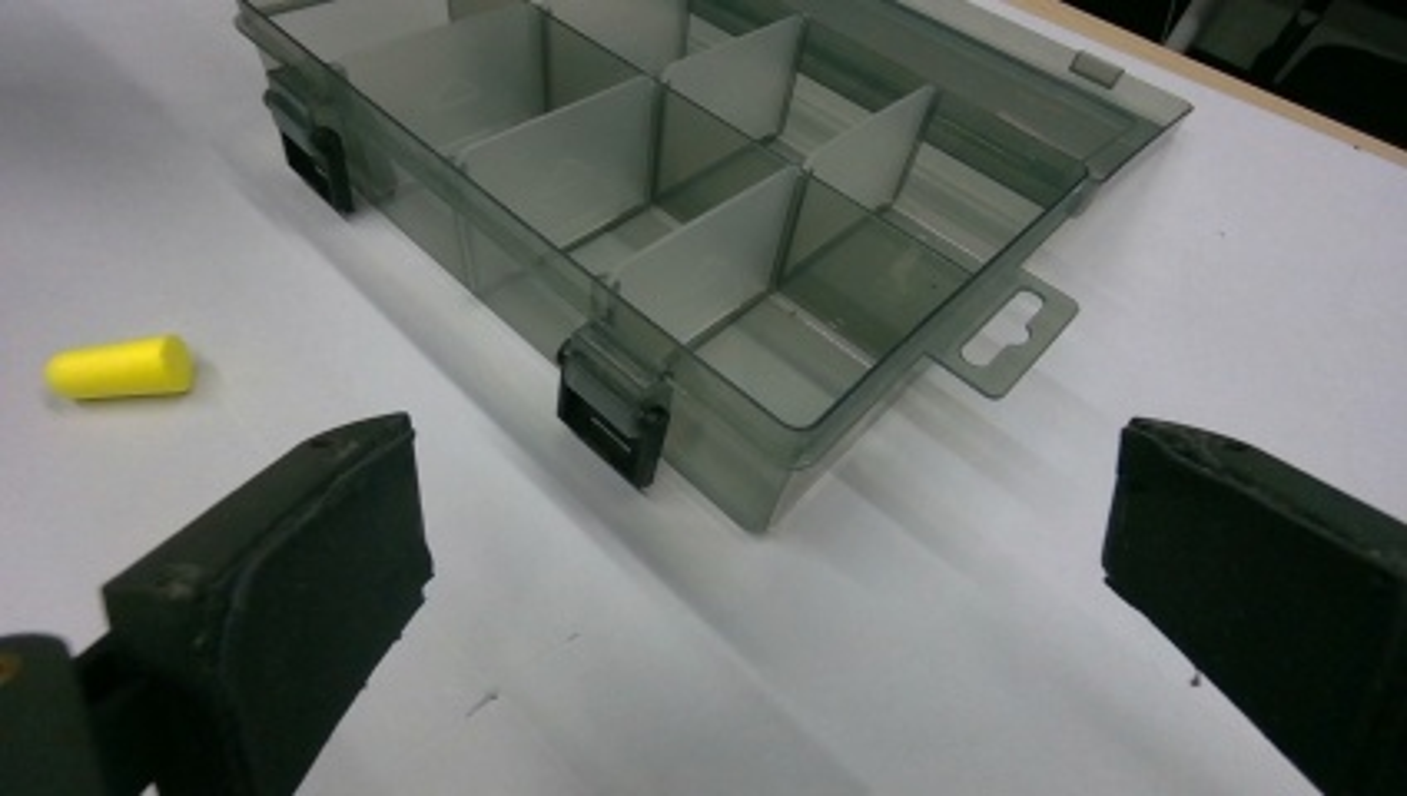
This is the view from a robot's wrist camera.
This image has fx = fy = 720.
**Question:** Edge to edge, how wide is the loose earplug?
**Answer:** Somewhere near 1.3 centimeters.

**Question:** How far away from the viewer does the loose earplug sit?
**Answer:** Looks like 14.9 centimeters.

